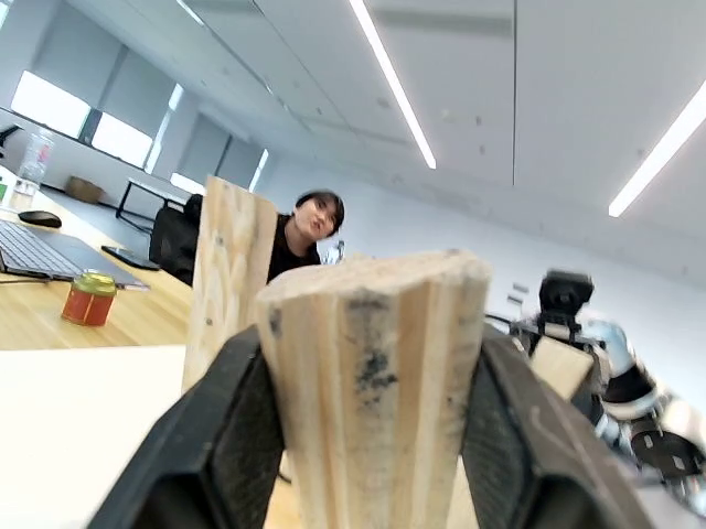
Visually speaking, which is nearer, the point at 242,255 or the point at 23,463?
the point at 242,255

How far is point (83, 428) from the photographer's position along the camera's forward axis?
0.284 meters

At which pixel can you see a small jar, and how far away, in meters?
(89, 301), 0.469 meters

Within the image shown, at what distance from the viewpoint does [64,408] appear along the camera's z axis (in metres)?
0.296

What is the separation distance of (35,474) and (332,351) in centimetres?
29.9

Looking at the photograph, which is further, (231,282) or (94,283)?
(94,283)

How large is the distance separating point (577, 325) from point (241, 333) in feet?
1.246

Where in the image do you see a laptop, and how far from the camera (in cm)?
(28, 248), 61.3 cm

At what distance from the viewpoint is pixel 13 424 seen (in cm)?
25.7

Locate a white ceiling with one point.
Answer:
(277,66)

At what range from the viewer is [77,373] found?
34.7cm

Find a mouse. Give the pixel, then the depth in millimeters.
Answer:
[44,218], 803 millimeters

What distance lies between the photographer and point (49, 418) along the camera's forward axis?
0.278 m

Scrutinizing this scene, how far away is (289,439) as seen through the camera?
0.077m

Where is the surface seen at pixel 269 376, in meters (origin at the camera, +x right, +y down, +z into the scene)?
(-0.020, 0.018, 0.072)

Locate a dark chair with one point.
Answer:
(174, 236)

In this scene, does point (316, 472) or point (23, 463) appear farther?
point (23, 463)

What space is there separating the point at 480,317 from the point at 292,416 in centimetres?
4.5

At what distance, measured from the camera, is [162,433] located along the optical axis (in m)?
0.057

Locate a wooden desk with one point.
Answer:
[44, 320]

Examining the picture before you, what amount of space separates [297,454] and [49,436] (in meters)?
0.307

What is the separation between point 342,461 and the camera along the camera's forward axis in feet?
0.245

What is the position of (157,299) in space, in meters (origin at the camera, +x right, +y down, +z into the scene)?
(-0.413, 0.016, 0.669)
